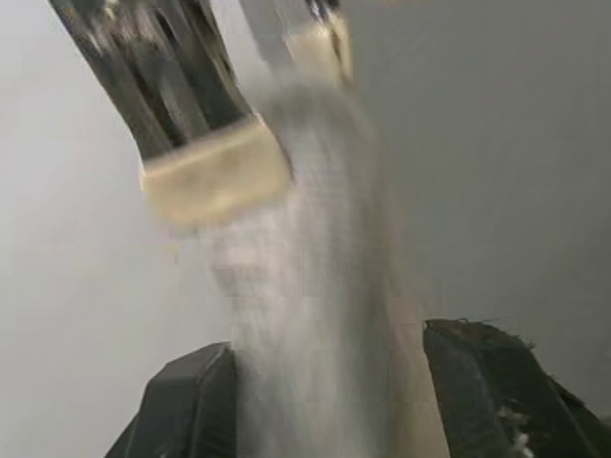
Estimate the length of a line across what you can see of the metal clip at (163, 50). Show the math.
Actual size: about 1.7 cm
Endpoints: (101, 85), (216, 21)
Size in pixels = sqrt((216 - 101)^2 + (85 - 21)^2) = 132 px
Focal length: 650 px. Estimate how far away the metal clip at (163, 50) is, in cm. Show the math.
Depth = focal length * actual size / size in pixels = 650 * 1.7 / 132 = 8.4 cm
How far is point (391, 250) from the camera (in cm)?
10.5
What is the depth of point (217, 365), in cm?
9.6
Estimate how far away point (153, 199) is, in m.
0.09
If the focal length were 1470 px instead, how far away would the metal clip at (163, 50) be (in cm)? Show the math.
Depth = focal length * actual size / size in pixels = 1470 * 1.7 / 132 = 18.9 cm
